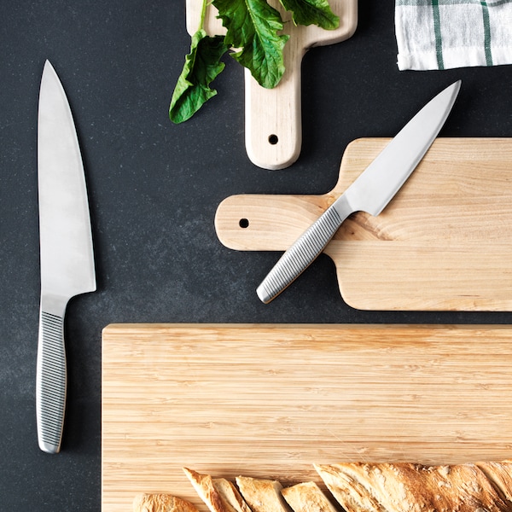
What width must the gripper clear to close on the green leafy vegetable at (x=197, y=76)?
3.4 centimetres.
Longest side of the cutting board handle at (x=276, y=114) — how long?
11.2 centimetres.
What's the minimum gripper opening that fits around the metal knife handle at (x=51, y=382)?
2.5 centimetres.
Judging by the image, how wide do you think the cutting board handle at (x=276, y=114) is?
4.8 centimetres.
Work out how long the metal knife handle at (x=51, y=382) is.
12.0 centimetres.
